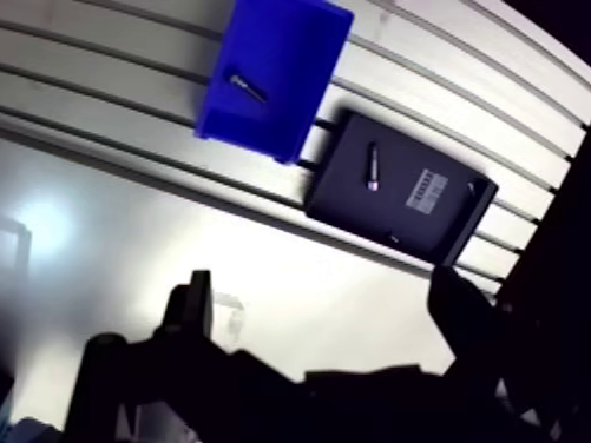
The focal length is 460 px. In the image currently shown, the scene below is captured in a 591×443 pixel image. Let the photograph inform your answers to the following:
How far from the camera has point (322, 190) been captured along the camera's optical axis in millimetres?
517

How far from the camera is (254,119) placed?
477mm

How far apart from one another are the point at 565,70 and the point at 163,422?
73.8 centimetres

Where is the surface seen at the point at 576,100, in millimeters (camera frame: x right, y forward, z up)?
(378, 503, 158)

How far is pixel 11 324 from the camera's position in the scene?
0.553 meters

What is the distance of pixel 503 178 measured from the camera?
1.773ft

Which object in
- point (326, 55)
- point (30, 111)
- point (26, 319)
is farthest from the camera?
point (26, 319)

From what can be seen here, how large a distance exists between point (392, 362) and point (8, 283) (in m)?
0.561

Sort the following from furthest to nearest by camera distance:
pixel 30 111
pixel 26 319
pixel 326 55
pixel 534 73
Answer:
pixel 26 319, pixel 534 73, pixel 30 111, pixel 326 55

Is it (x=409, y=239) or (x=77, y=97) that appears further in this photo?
(x=409, y=239)

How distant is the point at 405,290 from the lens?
0.585 m

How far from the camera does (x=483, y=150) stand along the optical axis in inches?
20.85

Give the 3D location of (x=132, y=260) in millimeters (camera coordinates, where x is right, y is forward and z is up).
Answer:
(-198, 526, -48)

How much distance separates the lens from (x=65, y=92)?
1.449ft

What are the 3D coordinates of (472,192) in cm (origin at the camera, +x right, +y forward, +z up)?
(22.1, 53.4, 3.6)

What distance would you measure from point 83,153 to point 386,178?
35.1 cm

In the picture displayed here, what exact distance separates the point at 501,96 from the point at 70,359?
0.690m

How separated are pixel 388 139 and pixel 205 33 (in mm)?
231

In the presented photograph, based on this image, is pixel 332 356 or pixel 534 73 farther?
pixel 332 356

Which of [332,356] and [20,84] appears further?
[332,356]

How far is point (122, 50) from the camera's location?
16.94 inches

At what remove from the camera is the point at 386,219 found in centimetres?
54.1

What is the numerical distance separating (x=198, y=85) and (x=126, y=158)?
11.8 cm
